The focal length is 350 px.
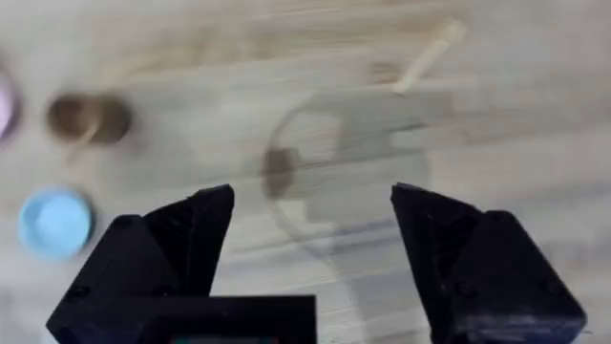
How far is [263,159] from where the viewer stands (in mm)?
423

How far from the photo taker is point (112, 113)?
0.377 m

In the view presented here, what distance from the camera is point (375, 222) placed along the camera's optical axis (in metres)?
0.436

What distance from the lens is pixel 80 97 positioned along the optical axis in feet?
1.164

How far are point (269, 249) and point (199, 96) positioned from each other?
0.203 meters

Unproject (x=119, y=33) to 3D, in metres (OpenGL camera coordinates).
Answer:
(-0.220, 0.154, -0.404)

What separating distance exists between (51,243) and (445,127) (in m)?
0.493

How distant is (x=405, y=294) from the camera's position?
445mm

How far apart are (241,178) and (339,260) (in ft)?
0.522

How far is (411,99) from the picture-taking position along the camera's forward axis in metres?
0.426

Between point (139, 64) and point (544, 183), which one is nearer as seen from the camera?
point (139, 64)

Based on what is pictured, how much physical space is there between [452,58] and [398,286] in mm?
290

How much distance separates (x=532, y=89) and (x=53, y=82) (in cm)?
57.3

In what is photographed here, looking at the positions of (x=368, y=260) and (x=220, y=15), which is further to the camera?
(x=368, y=260)

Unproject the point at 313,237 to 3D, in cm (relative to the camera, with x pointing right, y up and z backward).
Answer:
(0.5, -8.7, -43.3)

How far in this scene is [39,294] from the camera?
422mm

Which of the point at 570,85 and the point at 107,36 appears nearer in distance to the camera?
the point at 107,36

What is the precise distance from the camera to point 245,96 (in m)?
0.416

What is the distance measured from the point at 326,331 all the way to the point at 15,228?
396 millimetres

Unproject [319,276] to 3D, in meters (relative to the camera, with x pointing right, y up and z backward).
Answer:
(0.012, -0.137, -0.438)

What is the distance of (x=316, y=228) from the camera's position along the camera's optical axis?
17.04 inches
